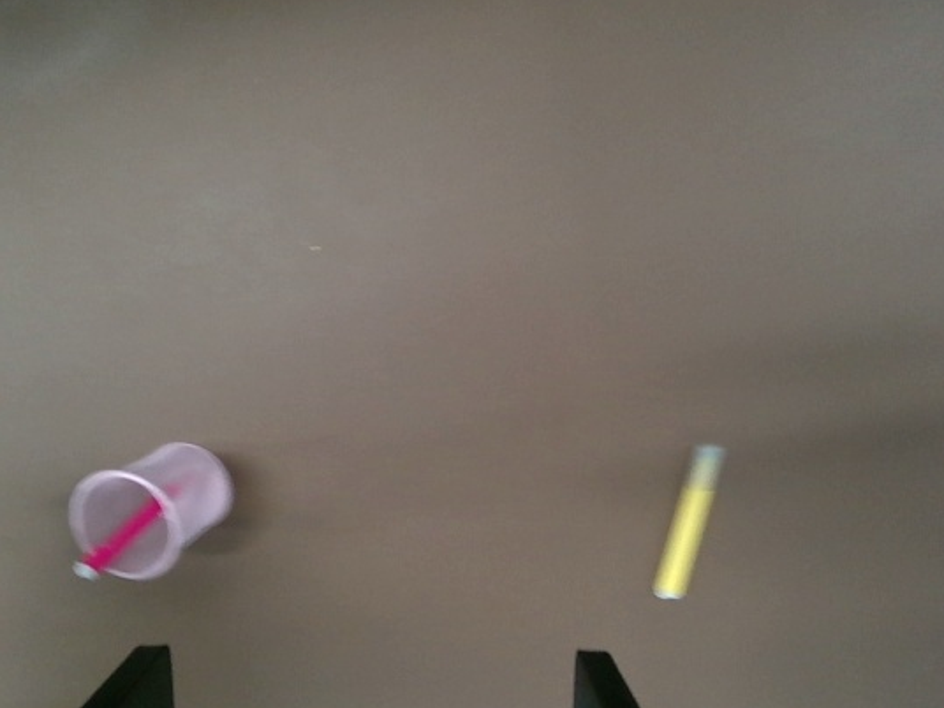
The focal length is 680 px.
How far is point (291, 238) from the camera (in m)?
0.56
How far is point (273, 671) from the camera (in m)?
0.66
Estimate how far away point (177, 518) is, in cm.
52.5
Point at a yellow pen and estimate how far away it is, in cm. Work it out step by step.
Pixel: (685, 525)
Edge pixels: (666, 598), (711, 445)
Size in pixels = sqrt((711 - 666)^2 + (598 - 445)^2) = 159 px
Actual size: about 13.5 cm
Depth = focal length * actual size / size in pixels = 680 * 13.5 / 159 = 57.7 cm
